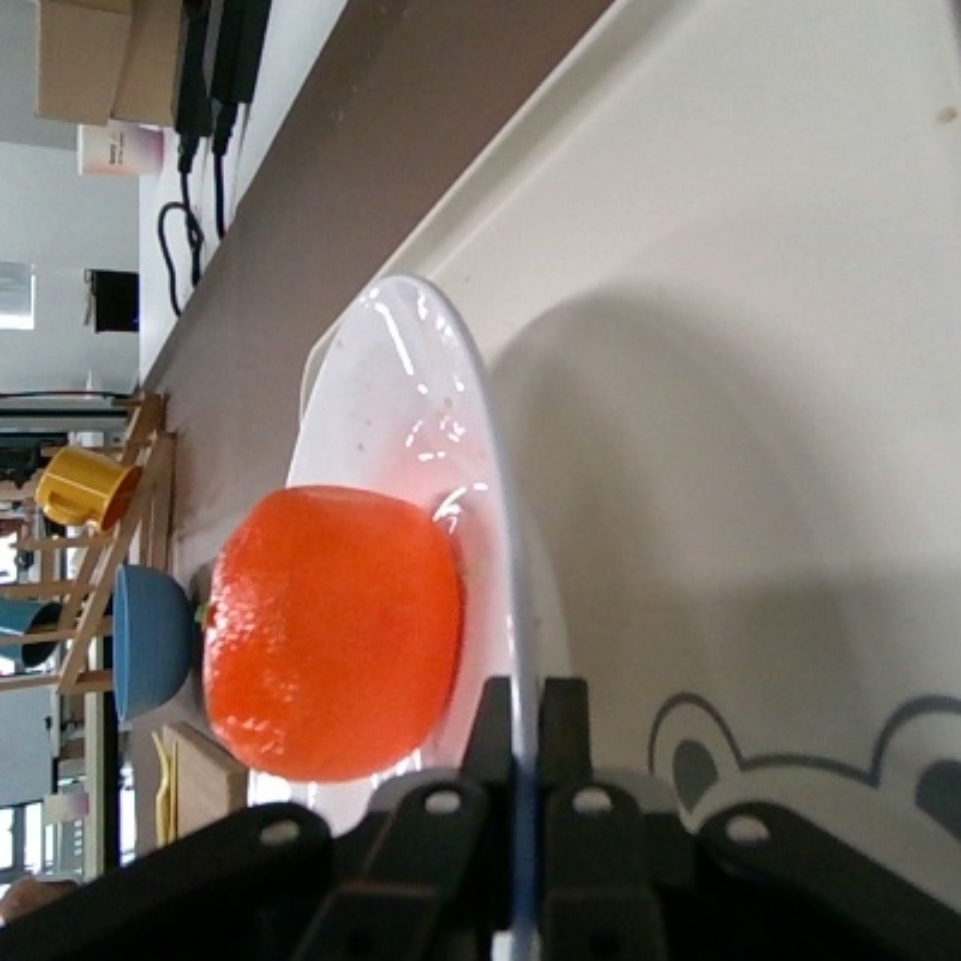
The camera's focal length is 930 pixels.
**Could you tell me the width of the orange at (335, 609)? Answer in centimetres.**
~5.8 centimetres

